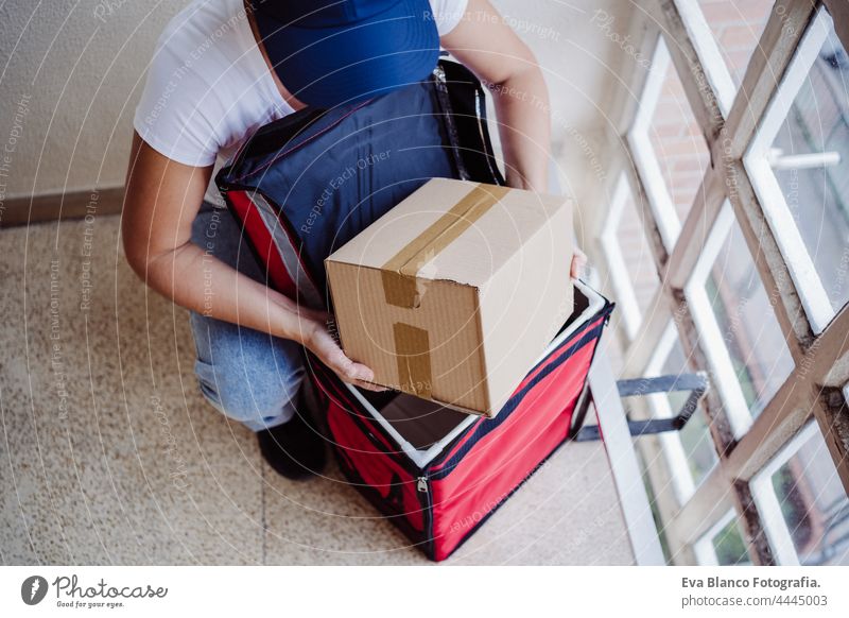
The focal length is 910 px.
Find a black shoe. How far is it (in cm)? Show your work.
Location: (293, 448)
Edge pixels: (258, 431), (324, 465)
Apparent span = sqrt((324 - 258)^2 + (465 - 431)^2) = 74 px
Real span: about 14.1 cm
Depth = focal length * real span / apparent span = 910 * 14.1 / 74 = 173.4 cm
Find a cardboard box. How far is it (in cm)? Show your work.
Location: (456, 291)
Edge pixels: (346, 353), (571, 225)
Apparent span = sqrt((571 - 346)^2 + (353 - 225)^2) = 259 px
Real span: about 35.3 cm
Depth = focal length * real span / apparent span = 910 * 35.3 / 259 = 124.0 cm
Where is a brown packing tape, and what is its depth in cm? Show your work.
Location: (434, 244)
Edge pixels: (384, 296), (492, 185)
Apparent span = sqrt((492 - 384)^2 + (296 - 185)^2) = 155 px
Real span: about 20.8 cm
Depth = focal length * real span / apparent span = 910 * 20.8 / 155 = 122.1 cm
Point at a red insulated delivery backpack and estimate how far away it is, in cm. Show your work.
Location: (331, 208)
Edge pixels: (331, 110), (484, 518)
Apparent span = sqrt((484 - 331)^2 + (518 - 110)^2) = 436 px
Real span: about 69.1 cm
Depth = focal length * real span / apparent span = 910 * 69.1 / 436 = 144.2 cm
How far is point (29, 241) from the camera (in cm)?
205.2
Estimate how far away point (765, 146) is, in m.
1.56
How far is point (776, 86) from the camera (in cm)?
148.3
